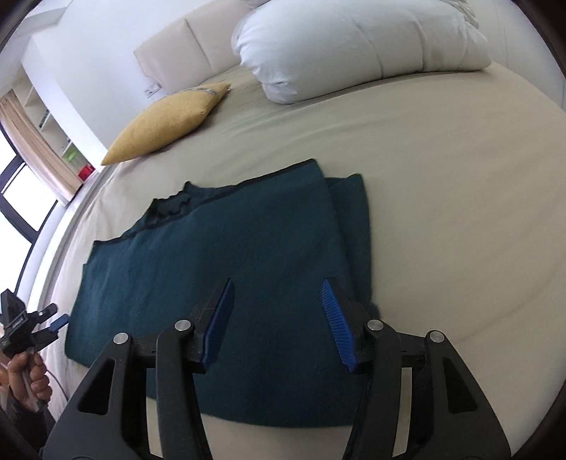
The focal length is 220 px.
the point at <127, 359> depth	0.052 meters
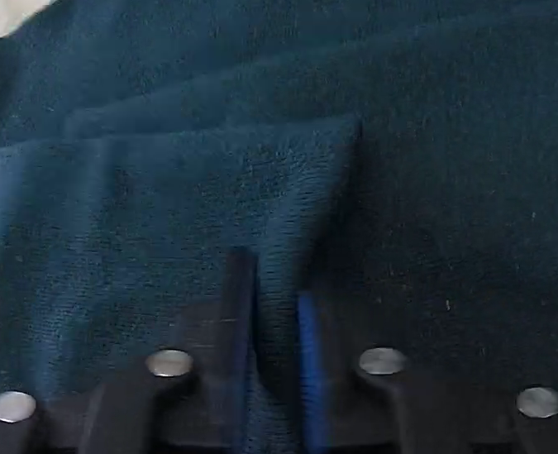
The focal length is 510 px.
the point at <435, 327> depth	0.119 meters
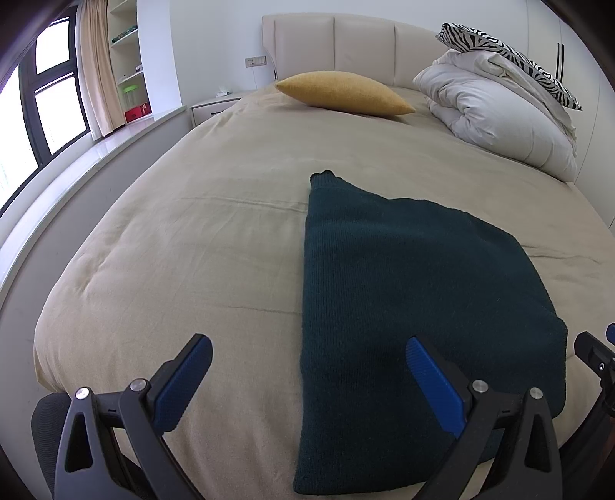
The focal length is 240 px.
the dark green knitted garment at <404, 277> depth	0.160 meters
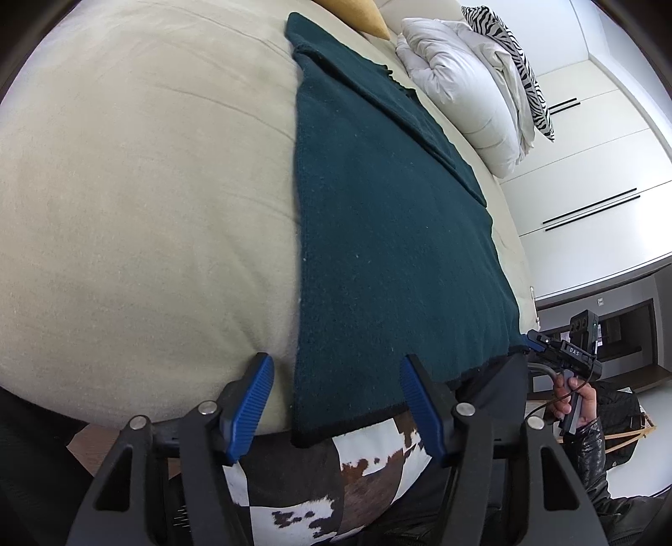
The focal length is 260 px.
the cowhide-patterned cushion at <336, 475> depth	0.146 meters
